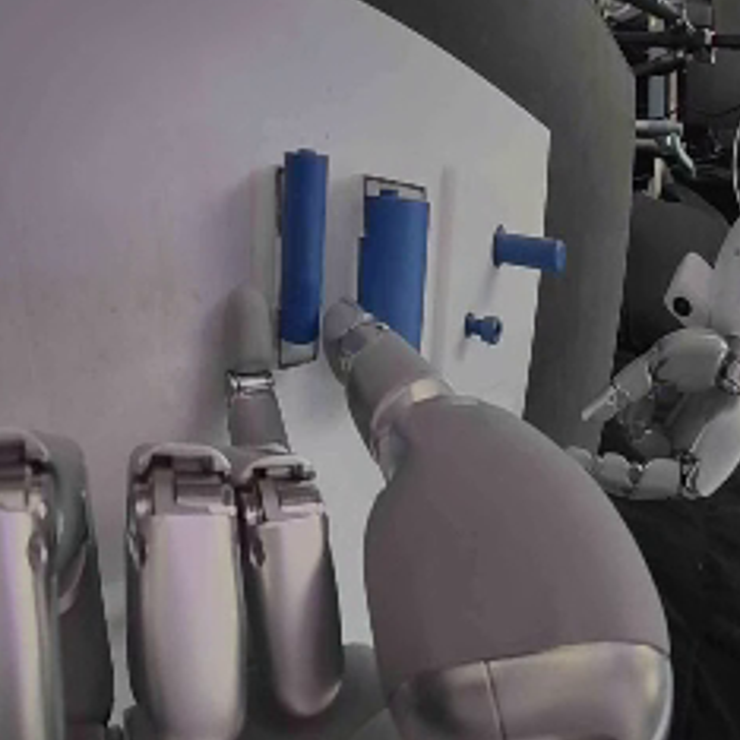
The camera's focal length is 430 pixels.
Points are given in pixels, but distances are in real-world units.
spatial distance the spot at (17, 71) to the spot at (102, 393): 79 millimeters.
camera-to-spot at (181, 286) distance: 127 millimeters.
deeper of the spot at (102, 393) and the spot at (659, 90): The spot at (659, 90).
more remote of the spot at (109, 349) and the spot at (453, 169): The spot at (453, 169).
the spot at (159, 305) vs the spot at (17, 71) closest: The spot at (17, 71).
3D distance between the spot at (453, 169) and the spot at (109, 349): 182 millimeters.
